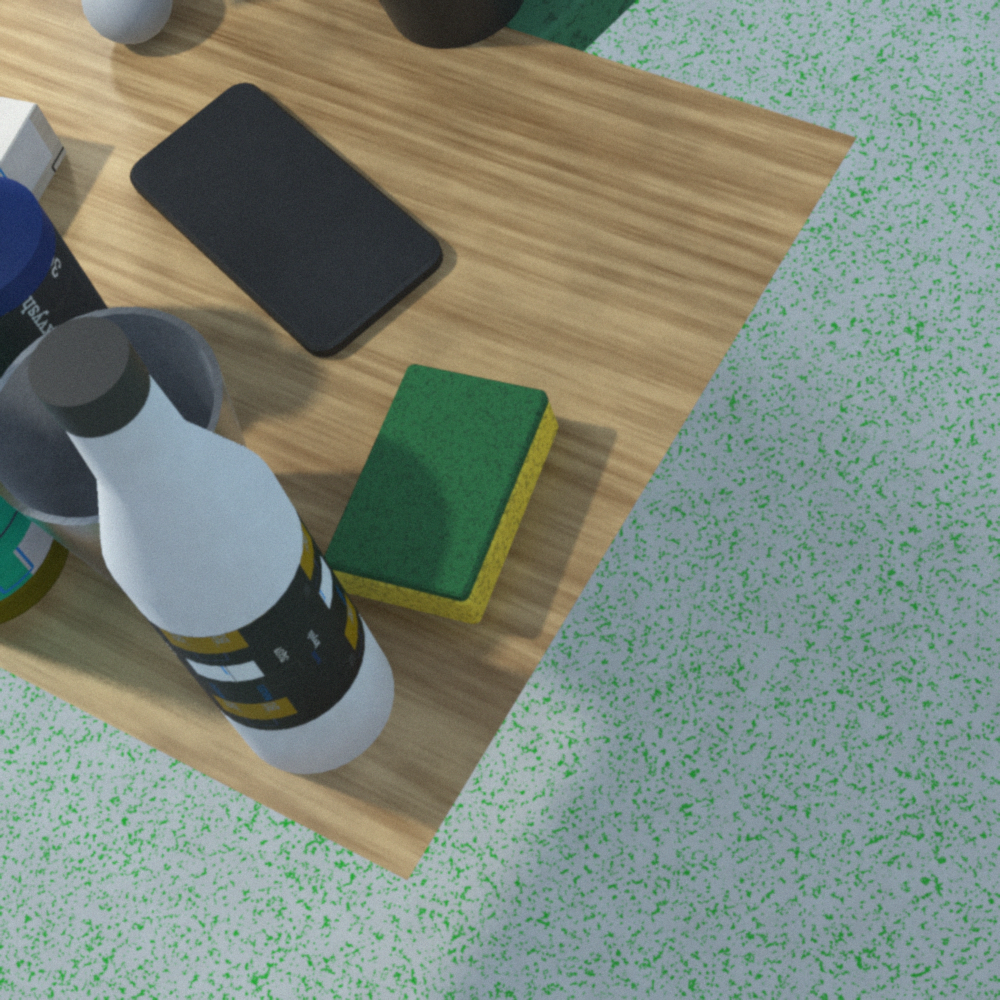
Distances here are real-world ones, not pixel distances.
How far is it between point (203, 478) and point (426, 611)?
174 millimetres

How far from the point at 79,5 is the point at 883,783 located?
86.2 cm

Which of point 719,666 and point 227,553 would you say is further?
point 719,666

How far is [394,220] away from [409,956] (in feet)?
2.733

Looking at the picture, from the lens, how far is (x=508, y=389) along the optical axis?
0.819m

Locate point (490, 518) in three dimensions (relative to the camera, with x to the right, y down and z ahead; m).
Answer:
(-0.003, 0.007, 0.793)

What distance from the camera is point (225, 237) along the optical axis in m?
0.910

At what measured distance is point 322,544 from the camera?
834 millimetres

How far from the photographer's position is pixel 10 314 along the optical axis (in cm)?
82.5

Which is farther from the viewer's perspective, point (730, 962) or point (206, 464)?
point (730, 962)

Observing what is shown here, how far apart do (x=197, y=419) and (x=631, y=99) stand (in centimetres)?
23.5

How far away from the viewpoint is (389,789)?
0.777 m

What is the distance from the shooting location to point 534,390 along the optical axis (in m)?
0.816

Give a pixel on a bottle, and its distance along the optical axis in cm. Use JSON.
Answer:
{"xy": [216, 558], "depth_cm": 66.1}

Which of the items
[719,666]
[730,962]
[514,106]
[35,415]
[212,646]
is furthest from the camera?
[719,666]

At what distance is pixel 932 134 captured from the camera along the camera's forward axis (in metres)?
1.856

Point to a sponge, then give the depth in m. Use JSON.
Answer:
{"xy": [443, 492], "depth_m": 0.803}

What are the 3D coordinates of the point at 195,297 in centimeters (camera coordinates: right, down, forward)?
(-12.8, -8.5, 90.8)

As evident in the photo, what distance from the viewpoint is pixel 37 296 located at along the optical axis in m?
0.828
